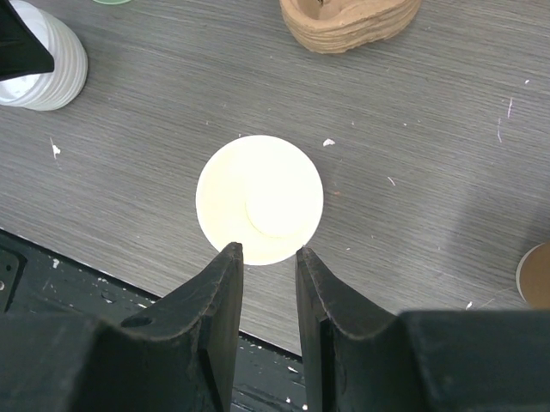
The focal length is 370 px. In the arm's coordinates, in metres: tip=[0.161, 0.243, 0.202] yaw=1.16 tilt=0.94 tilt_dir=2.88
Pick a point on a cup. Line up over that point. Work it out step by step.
Cup: at (259, 200)
Where the gripper would land: (312, 242)
Offset right in the image ≈ -0.047 m
Offset up in the image ≈ 0.037 m
Image right, in the arm's axes = (cos(yaw), sin(yaw)) = (cos(1.16), sin(1.16)) = (0.399, 0.917)
Image up, in the arm's axes = (-sin(yaw), cos(yaw)) = (-0.917, 0.399)
Move = offset right × image right + offset up × image up = -0.047 × (0.399, 0.917) + 0.037 × (-0.917, 0.399) = (-0.053, -0.028) m
Goal = tip + move = (0.161, 0.243) + (-0.053, -0.028) = (0.108, 0.215) m
Distance to move = √((-0.053)² + (-0.028)²) = 0.060 m
Lined up before moving (within 0.02 m)? 0.060 ≥ 0.02, so no
